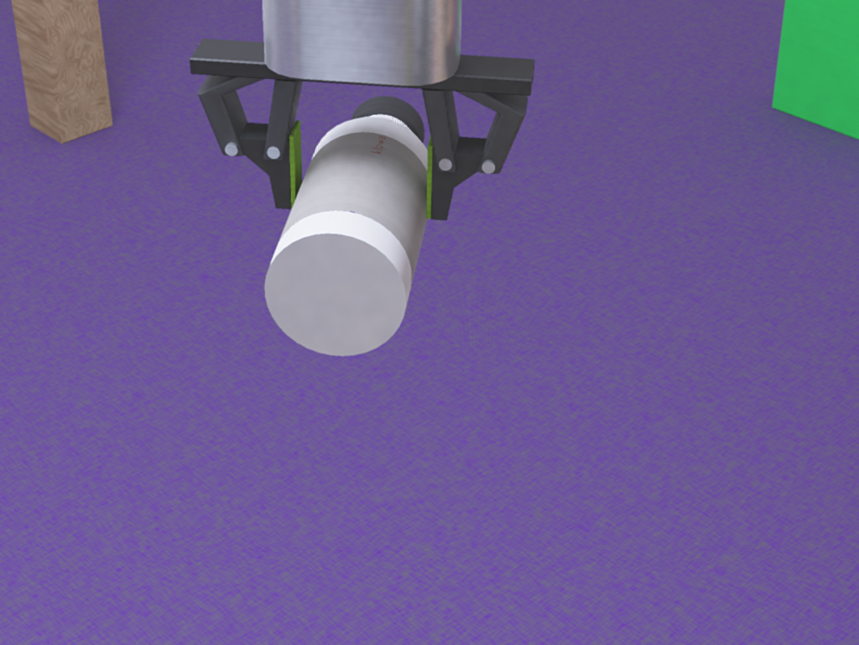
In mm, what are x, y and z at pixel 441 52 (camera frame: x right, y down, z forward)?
(4, -89, 516)

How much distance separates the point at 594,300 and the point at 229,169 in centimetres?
77.7

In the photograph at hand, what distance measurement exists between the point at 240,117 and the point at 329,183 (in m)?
0.05

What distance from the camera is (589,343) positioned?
2379 mm

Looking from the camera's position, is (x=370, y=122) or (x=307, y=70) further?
(x=370, y=122)

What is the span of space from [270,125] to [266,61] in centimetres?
2.5

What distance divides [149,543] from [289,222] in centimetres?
152.9

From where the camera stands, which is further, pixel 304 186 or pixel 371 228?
pixel 304 186

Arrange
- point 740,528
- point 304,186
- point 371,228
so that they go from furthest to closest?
point 740,528 > point 304,186 > point 371,228

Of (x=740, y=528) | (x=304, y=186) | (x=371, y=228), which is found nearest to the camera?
(x=371, y=228)

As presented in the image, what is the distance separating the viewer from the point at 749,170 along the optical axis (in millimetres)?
2859

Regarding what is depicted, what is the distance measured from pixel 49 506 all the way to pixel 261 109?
1238mm

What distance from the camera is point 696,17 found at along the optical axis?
11.457 feet

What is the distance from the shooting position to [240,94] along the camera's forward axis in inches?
123.96

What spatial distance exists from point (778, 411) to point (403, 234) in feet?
5.86

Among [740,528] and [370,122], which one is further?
[740,528]

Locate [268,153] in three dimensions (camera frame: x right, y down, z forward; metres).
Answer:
(-0.056, -0.059, 0.549)

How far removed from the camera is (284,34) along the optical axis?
51.4 centimetres

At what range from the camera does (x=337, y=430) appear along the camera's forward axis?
219.3 cm

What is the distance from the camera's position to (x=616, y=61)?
3.28 metres

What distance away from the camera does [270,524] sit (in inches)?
79.58

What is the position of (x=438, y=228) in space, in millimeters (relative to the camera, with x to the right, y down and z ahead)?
(15, -161, 2682)

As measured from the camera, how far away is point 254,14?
3.51m
